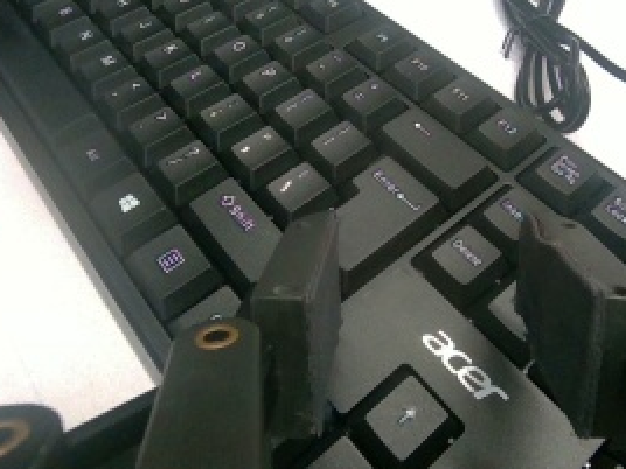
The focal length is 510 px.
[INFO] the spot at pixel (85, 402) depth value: 5.4 inches
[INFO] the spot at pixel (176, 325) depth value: 5.0 inches
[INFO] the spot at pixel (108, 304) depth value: 6.0 inches
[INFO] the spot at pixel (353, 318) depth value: 4.9 inches
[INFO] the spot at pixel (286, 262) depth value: 3.3 inches
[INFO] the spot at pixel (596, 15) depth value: 8.3 inches
